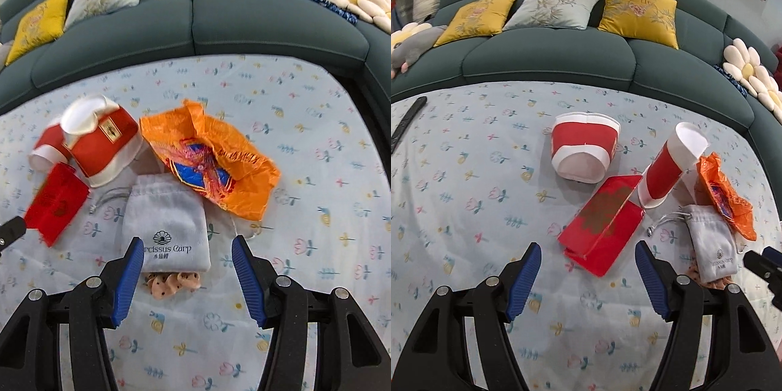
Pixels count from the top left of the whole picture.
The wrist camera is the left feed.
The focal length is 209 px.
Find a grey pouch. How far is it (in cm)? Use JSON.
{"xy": [166, 217], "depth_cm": 18.2}
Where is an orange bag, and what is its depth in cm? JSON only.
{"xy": [213, 163], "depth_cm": 20.4}
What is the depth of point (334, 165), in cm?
19.3
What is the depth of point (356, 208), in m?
0.17
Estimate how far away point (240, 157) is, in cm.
19.0
